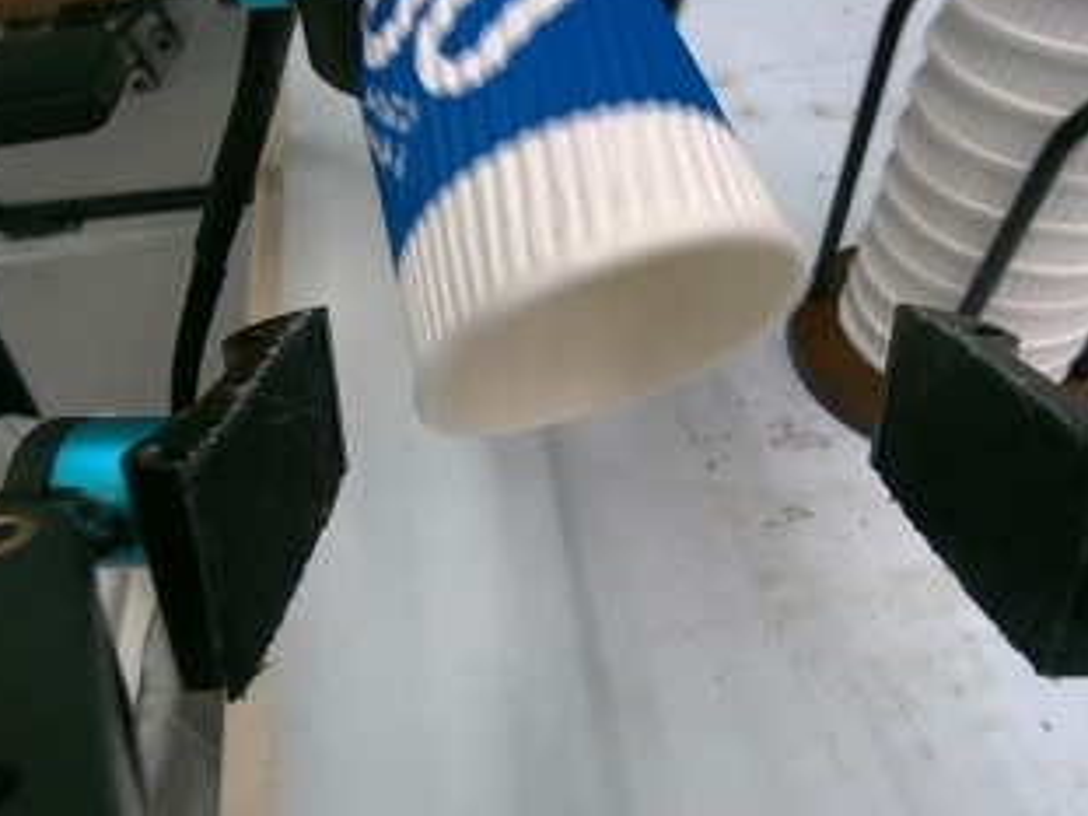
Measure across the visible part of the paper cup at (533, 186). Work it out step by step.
Real span ≈ 5.5 cm
Endpoints: (385, 214), (740, 148)
Apparent span = √((740 - 385)² + (214 - 148)²) = 361 px
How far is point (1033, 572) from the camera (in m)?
0.07
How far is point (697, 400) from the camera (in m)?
0.27
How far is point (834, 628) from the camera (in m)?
0.21
